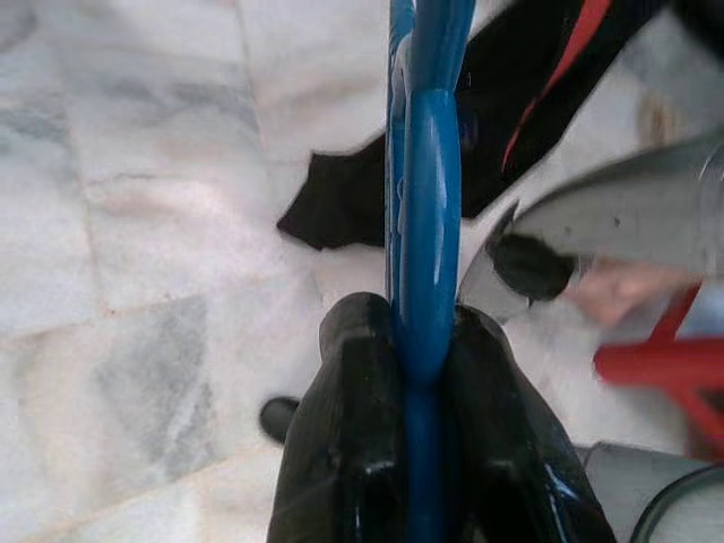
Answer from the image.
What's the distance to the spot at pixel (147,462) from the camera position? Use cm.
62cm from the camera.
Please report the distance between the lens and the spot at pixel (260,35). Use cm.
It's 82cm away.
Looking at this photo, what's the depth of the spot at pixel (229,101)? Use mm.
Roughly 777mm.
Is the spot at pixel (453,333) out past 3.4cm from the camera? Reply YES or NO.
YES
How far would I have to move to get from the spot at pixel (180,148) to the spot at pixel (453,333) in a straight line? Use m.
Best guess: 0.76m.
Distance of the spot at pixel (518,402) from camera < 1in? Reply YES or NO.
NO
